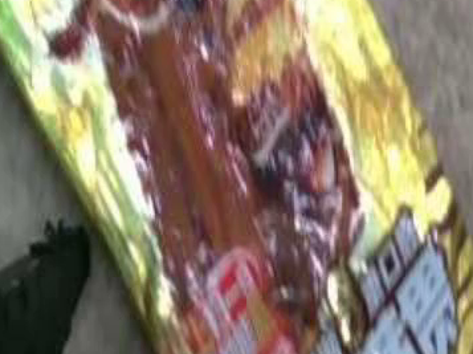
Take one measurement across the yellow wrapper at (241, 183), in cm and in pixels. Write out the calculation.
Actual span ≈ 6.9 cm
Opposite edges: (106, 241), (417, 108)
Span in the image = √((417 - 106)² + (241 - 108)²) = 338 px
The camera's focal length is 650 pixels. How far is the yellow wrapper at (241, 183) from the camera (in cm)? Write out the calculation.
Depth = focal length × actual span / span in the image = 650 × 6.9 / 338 = 13.3 cm
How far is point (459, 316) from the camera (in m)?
0.139
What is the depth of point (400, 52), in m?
0.153
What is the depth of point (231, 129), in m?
0.120
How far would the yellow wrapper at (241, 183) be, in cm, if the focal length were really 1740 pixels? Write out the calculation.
Depth = focal length × actual span / span in the image = 1740 × 6.9 / 338 = 35.5 cm
